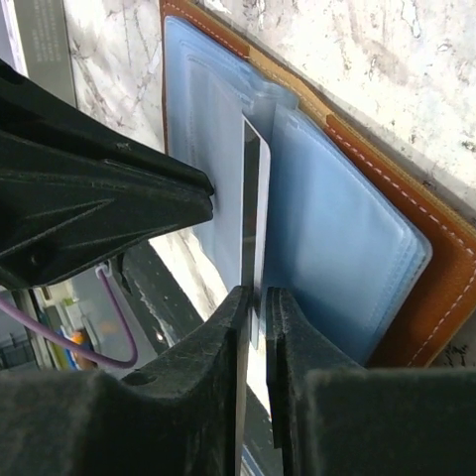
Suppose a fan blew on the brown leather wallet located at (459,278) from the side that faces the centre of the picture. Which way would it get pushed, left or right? right
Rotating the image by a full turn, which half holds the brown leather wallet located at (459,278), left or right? right
